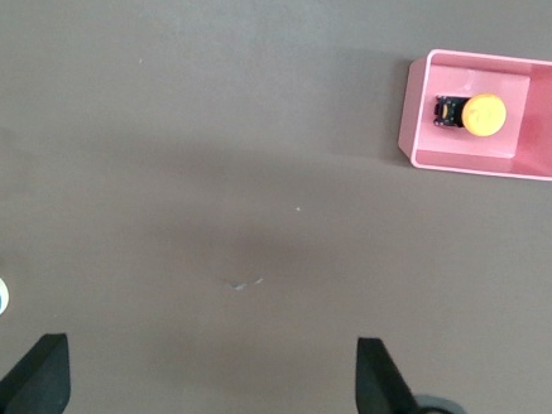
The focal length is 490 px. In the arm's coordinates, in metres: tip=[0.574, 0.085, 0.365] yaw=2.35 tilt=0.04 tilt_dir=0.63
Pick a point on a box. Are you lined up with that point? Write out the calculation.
Box: pixel (551, 130)
Going straight down, the gripper lands at: (238, 173)
Gap right in the image ~ 0.308 m
Gap up in the image ~ 0.046 m
Image right, in the arm's axes = (cos(yaw), sin(yaw)) = (cos(2.35), sin(2.35)) = (-0.703, 0.711)
Image up, in the arm's axes = (-sin(yaw), cos(yaw)) = (-0.711, -0.703)
Move = gap right * image right + gap up * image up = 0.308 * (-0.703, 0.711) + 0.046 * (-0.711, -0.703) = (-0.249, 0.187) m
Goal = tip + move = (0.574, 0.085) + (-0.249, 0.187) = (0.325, 0.272) m
Distance to move = sqrt((-0.249)**2 + 0.187**2) = 0.311 m
Lined up (within 0.02 m)? 0.311 >= 0.02, so no
